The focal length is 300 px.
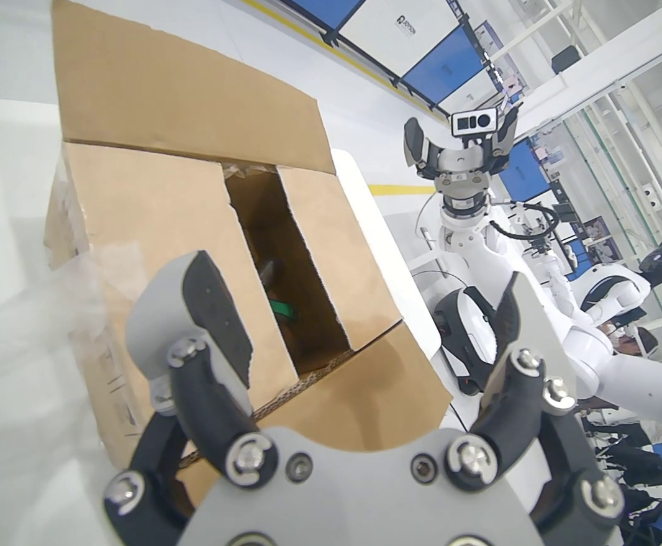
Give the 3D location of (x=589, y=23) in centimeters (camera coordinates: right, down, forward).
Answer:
(402.1, -392.1, 374.0)

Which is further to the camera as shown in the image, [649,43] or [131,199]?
[649,43]

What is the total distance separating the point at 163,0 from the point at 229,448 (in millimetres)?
2123

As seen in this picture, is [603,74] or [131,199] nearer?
[131,199]

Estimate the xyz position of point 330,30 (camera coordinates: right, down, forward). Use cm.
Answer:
(-1.8, -225.7, 260.5)

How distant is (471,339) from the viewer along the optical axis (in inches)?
69.70

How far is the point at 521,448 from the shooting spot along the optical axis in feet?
0.20

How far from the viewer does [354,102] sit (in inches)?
101.90

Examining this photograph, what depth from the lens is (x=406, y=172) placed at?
2.85m

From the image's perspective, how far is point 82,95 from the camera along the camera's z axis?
8.47 inches

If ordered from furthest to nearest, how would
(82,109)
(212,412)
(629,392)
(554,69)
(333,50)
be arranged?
(554,69) → (333,50) → (629,392) → (82,109) → (212,412)

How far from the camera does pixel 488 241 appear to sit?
1.440ft

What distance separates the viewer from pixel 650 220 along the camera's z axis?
14.993ft

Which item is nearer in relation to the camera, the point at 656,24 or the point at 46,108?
the point at 46,108

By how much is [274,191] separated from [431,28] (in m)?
3.74

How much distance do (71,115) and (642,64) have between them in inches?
238.89

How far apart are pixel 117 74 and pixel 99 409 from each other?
0.28m

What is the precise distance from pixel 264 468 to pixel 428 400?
336 mm

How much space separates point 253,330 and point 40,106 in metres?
0.37

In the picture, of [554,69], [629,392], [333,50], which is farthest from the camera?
[554,69]

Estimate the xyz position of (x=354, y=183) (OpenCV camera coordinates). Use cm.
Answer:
(6.5, -24.0, 78.5)

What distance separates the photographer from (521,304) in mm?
99

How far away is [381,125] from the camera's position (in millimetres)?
2845
